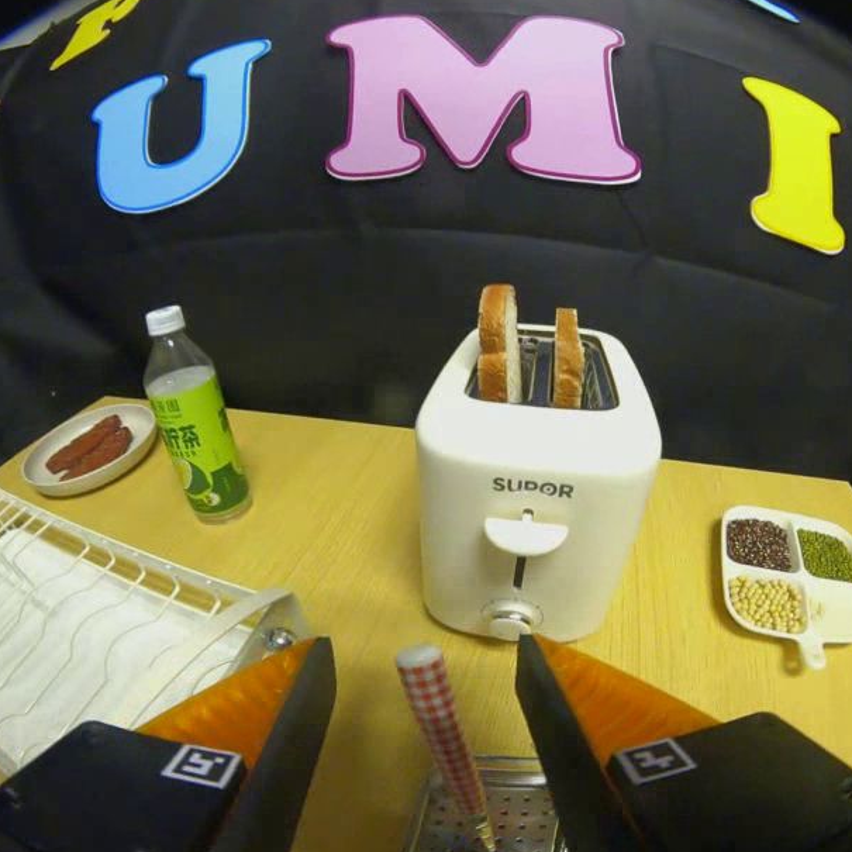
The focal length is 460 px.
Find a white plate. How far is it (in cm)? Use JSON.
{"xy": [134, 416], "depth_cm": 53.4}
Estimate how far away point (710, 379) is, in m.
0.490
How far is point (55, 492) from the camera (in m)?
0.390
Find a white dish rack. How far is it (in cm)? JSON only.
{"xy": [134, 637], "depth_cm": 25.6}
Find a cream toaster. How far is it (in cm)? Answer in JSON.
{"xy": [535, 468], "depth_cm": 18.8}
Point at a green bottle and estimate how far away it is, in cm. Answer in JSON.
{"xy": [178, 369], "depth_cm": 30.0}
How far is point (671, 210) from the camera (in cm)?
37.7
